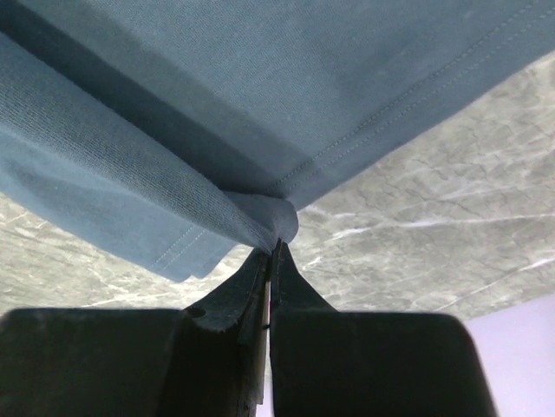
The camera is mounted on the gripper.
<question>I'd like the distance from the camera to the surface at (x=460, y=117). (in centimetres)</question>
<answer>Depth: 14.2 cm.</answer>
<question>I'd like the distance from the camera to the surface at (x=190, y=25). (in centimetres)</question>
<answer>Depth: 11.0 cm.</answer>
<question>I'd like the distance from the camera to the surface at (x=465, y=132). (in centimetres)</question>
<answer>Depth: 14.7 cm.</answer>
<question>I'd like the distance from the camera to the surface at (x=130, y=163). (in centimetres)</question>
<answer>Depth: 11.9 cm.</answer>
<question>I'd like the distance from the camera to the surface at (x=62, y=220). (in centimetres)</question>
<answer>Depth: 16.8 cm.</answer>
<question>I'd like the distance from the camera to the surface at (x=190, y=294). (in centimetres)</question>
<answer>Depth: 24.0 cm.</answer>
